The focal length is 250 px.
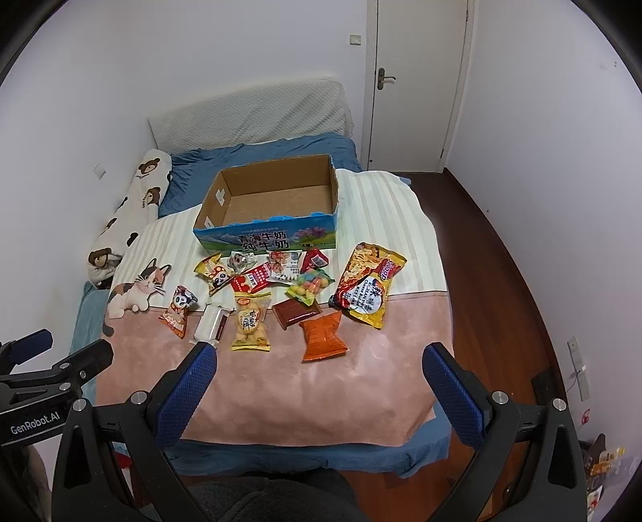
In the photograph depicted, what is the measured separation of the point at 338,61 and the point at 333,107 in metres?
0.374

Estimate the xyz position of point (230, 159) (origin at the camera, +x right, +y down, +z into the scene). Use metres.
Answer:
(-0.630, -0.790, 1.529)

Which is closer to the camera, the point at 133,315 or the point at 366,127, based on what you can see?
the point at 133,315

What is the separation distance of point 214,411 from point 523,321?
1.795 meters

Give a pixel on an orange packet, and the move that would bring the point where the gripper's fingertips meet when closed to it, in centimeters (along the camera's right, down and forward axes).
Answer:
[322,337], offset (0.3, 8.9, 34.0)

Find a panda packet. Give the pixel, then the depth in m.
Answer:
[179, 309], 0.515 m

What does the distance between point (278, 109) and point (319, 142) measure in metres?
0.408

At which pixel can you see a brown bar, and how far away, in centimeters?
(295, 312), 51.3 centimeters

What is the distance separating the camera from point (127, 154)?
3.791ft

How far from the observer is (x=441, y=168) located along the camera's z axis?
2127 mm

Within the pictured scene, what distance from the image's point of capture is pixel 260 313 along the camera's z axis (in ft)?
1.711

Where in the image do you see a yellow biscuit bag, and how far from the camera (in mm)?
(249, 321), 500 mm

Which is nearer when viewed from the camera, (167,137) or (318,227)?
(318,227)

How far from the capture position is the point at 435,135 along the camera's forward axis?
5.968 feet

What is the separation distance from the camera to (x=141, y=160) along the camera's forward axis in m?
1.318

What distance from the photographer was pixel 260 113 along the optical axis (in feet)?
4.921

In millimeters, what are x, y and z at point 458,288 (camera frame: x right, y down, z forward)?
(891, 103, 1423)

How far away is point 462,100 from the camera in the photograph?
1.483 meters

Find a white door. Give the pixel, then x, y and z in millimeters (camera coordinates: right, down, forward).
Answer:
[417,88], at (770, -1452, 1444)

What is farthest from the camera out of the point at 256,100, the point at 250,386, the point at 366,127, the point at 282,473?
the point at 366,127

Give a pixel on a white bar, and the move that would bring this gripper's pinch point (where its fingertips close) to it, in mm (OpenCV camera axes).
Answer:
[211,322], offset (-241, 74, 373)

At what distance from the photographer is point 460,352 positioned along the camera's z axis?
119.7 centimetres

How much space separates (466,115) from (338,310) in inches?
84.21
